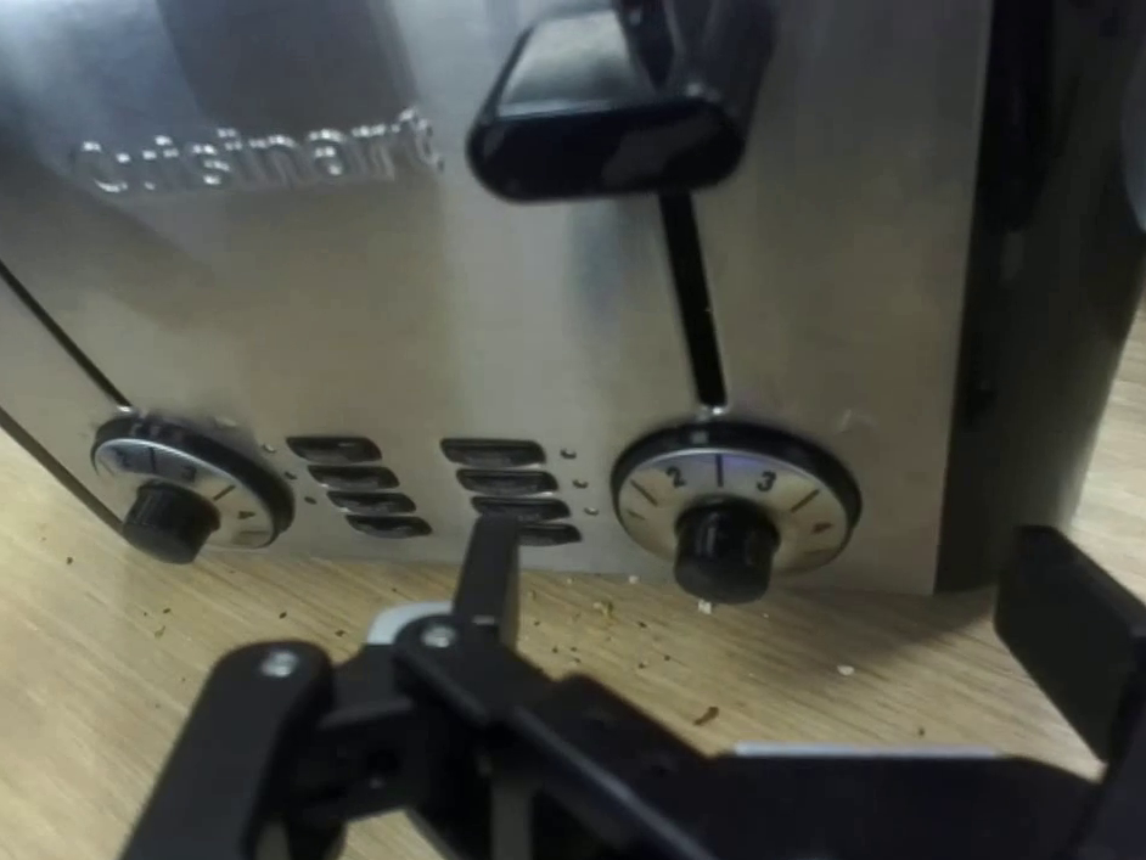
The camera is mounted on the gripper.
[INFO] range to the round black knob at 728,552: 17.4 centimeters.
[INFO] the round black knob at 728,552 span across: 1.9 centimeters.
